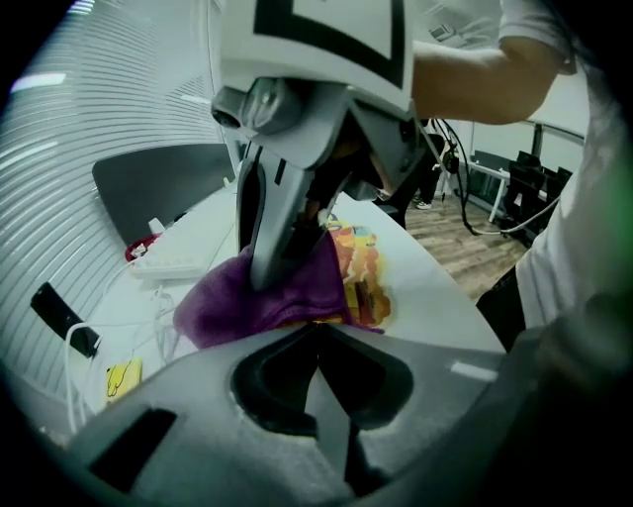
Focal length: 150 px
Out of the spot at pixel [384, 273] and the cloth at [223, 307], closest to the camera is the cloth at [223, 307].
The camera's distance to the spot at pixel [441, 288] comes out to 0.130 metres.
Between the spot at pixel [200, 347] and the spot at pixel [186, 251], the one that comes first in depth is the spot at pixel [200, 347].
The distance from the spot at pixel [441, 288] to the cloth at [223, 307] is 0.212 metres.
